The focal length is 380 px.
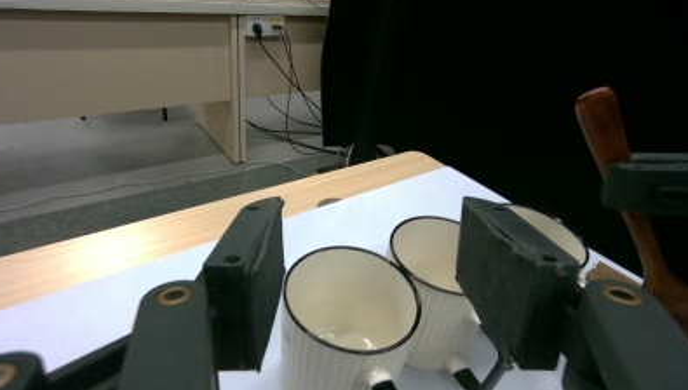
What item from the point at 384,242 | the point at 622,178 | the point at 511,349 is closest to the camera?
the point at 511,349

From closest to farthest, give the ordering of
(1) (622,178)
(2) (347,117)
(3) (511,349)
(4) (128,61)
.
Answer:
(3) (511,349)
(1) (622,178)
(4) (128,61)
(2) (347,117)

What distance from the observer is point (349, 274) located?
280 millimetres

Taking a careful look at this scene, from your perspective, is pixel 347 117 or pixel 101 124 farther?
pixel 101 124

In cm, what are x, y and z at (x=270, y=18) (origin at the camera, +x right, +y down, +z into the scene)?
(-30.4, -73.2, 156.1)

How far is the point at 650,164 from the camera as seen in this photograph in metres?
0.18

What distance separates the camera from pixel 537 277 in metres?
0.07

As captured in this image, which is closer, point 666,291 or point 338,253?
point 666,291

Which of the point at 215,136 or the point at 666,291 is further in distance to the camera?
the point at 215,136

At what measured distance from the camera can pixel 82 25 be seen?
1211 millimetres

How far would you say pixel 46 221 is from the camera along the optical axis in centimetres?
134.6

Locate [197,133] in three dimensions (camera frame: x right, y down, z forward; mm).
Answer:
(-818, -345, 2099)

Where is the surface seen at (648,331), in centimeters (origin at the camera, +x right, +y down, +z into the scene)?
(4.5, 2.0, 5.6)

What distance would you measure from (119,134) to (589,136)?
223.0 cm

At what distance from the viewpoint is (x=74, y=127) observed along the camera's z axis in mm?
1968

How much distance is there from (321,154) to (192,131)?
0.74 metres

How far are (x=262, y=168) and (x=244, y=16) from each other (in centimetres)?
67.9

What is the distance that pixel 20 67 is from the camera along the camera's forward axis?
46.28 inches

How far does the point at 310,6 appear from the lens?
5.293 ft

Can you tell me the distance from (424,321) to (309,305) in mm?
83

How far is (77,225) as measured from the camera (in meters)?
1.35

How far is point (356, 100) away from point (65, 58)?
1.07 metres

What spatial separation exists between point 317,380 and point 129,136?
6.915ft
